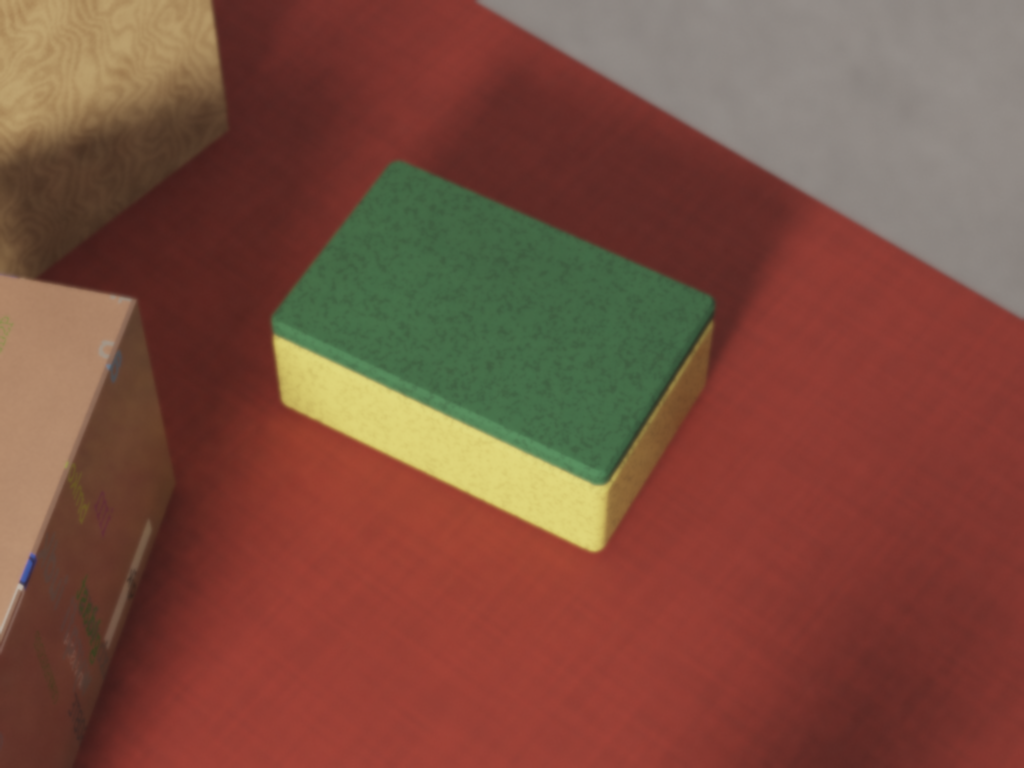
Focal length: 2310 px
Operator: Measure the straight-line distance from pixel (969, 413) to the sponge at (494, 352).
Robot: ~0.120 metres
Operator: In this image, is the sponge at (494, 352) over 0.37 metres away from the camera? Write 1 for yes and 0 for no.
Robot: 1
Operator: How far from the camera would you say pixel (814, 375) is?
Robot: ~0.563 metres
Operator: Tell me whether pixel (75, 456) is closer to the camera than pixel (279, 446). Write 1 for yes and 0 for no.
Robot: 1
Operator: From the camera's point of view, is pixel (478, 176) more than 0.41 metres away? Write 1 for yes and 0 for no.
Robot: 1
